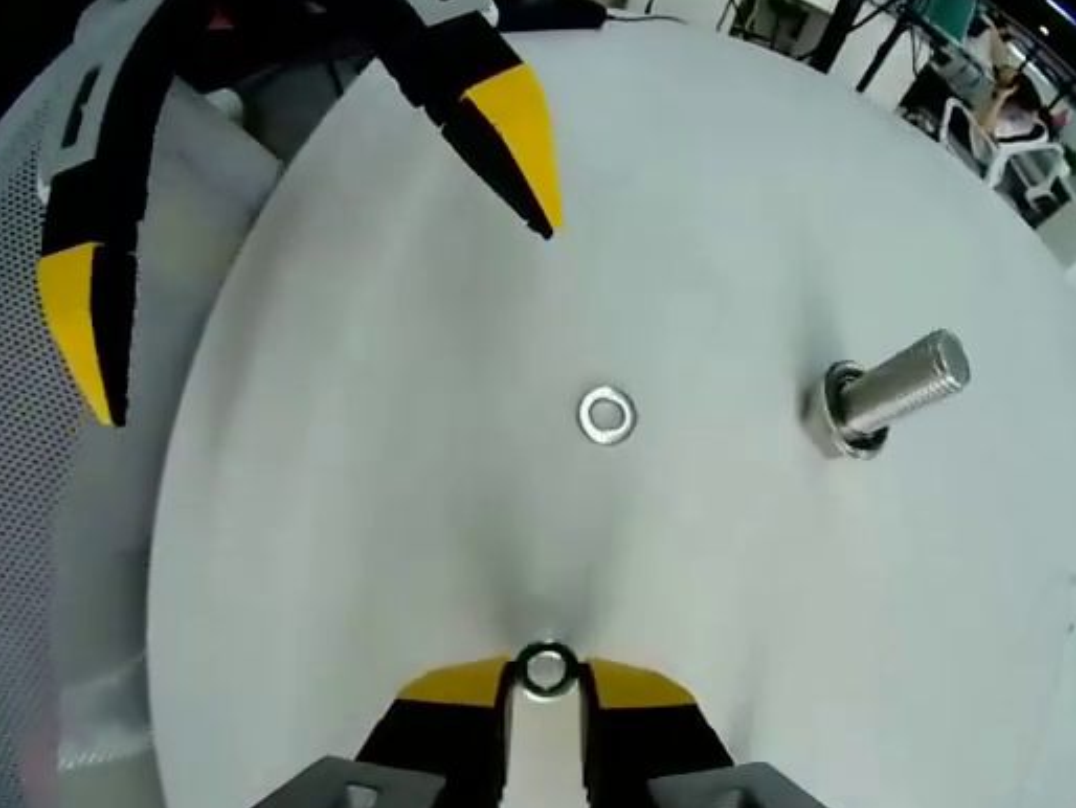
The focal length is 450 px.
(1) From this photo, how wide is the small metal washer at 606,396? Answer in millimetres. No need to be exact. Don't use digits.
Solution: eighteen millimetres
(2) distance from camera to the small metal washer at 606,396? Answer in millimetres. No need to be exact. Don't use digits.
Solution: one hundred forty-three millimetres
